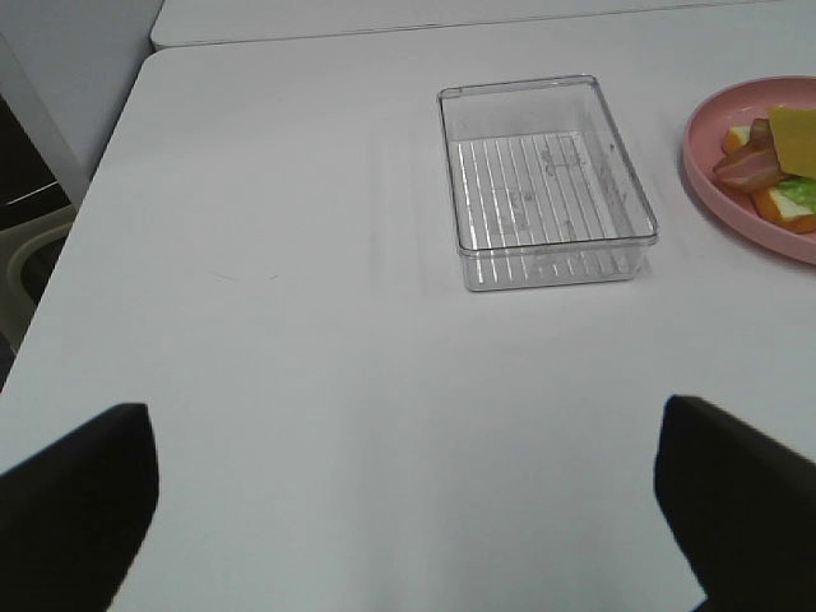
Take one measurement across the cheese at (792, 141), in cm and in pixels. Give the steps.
True size ~ 4.6 cm
Opposite edges: (792, 109), (792, 174)
Apparent size = 174 - 109 = 65 px
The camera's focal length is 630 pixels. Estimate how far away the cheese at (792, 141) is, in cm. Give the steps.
Distance from the camera = focal length * true size / apparent size = 630 * 4.6 / 65 = 44.6 cm
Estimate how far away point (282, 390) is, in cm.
41.2
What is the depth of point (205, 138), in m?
0.592
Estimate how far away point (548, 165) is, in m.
0.536
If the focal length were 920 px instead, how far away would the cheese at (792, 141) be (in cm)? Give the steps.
Distance from the camera = focal length * true size / apparent size = 920 * 4.6 / 65 = 65.1 cm
